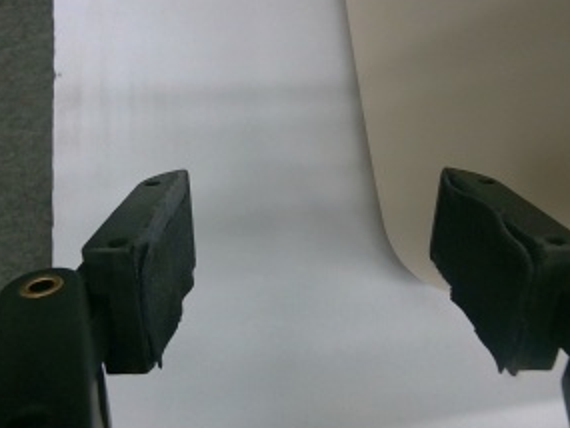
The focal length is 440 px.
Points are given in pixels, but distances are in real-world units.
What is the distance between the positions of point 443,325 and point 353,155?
8.2 centimetres

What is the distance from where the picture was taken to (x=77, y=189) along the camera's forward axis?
175 millimetres

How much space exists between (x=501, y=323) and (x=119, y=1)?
0.199 m

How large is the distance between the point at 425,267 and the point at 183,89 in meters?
0.127

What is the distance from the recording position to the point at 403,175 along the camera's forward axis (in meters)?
0.187

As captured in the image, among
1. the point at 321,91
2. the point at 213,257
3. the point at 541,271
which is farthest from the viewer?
the point at 321,91

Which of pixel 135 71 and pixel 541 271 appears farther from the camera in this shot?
pixel 135 71

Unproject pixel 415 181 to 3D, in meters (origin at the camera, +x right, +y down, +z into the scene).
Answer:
(0.056, -0.014, 0.187)

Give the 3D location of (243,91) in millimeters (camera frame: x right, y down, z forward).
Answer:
(-19, -55, 193)

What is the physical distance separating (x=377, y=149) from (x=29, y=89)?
0.887m

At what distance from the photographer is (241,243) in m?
0.179

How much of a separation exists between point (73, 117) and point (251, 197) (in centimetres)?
8.2

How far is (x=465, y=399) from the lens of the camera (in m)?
0.177

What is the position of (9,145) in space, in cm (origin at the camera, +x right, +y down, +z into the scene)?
(-52.7, -13.2, 82.4)

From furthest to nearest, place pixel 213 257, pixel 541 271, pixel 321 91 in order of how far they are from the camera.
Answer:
pixel 321 91
pixel 213 257
pixel 541 271

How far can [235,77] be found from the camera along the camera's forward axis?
0.637 feet

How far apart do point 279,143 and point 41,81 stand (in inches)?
33.78

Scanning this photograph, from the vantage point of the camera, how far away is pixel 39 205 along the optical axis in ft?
2.645

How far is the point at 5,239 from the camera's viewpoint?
30.96 inches

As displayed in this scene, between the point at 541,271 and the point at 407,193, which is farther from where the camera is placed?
the point at 407,193

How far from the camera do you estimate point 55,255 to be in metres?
0.168

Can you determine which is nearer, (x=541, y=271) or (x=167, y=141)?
(x=541, y=271)

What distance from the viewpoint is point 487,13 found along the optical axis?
208 mm
